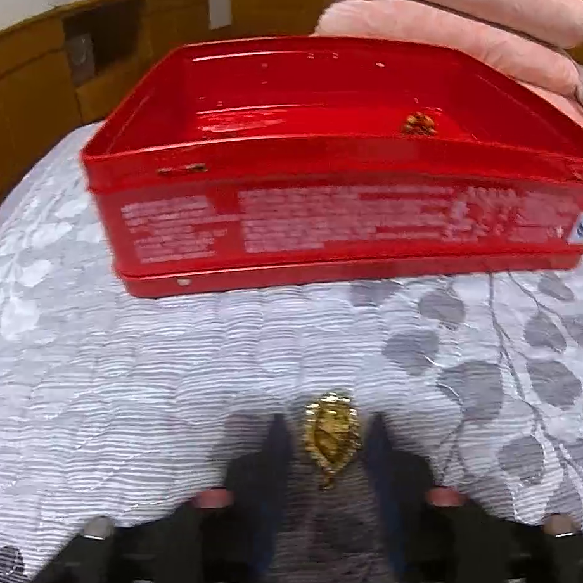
(1) Give the pixel coordinates of a gold pendant.
Solution: (329, 436)
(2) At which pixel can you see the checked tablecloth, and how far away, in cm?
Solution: I can't spot any checked tablecloth.
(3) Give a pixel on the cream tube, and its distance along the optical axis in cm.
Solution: I don't see the cream tube anywhere in the frame.
